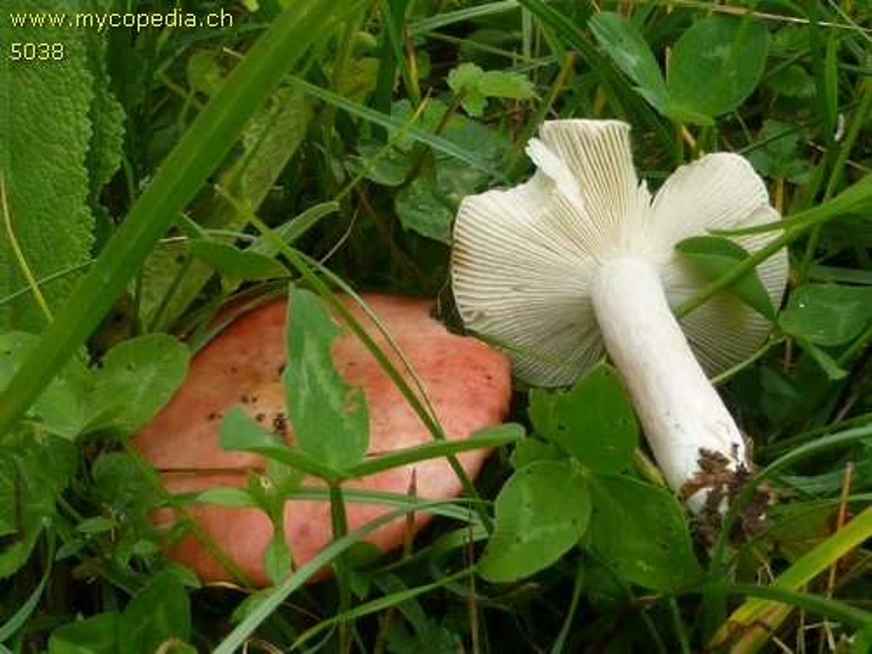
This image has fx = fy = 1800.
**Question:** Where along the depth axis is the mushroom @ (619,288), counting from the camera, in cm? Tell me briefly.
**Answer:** The depth of the mushroom @ (619,288) is 40.8 centimeters.

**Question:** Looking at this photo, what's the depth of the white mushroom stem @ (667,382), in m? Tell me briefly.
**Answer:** The white mushroom stem @ (667,382) appears at a camera distance of 0.390 meters.

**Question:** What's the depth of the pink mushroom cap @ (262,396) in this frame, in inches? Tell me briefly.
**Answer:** The pink mushroom cap @ (262,396) is at a depth of 15.4 inches.

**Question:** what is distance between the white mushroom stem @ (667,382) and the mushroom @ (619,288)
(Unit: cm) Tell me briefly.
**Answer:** Between the white mushroom stem @ (667,382) and the mushroom @ (619,288), the distance is 2.9 centimeters.

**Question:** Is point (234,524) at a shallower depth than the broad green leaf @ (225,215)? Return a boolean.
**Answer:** true

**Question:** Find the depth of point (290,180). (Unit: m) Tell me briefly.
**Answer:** The range from the camera to point (290,180) is 0.441 meters.

